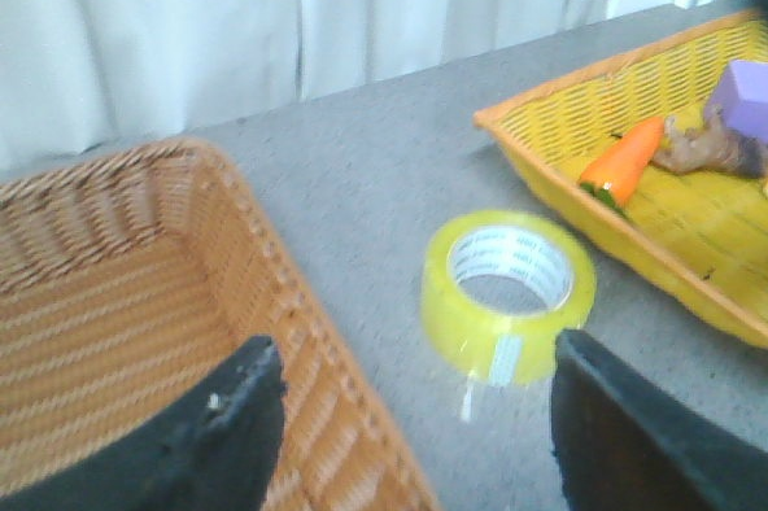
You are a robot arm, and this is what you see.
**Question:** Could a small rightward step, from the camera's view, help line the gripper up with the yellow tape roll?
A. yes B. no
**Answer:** A

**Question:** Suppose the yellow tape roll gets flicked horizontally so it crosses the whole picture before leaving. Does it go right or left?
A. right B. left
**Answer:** B

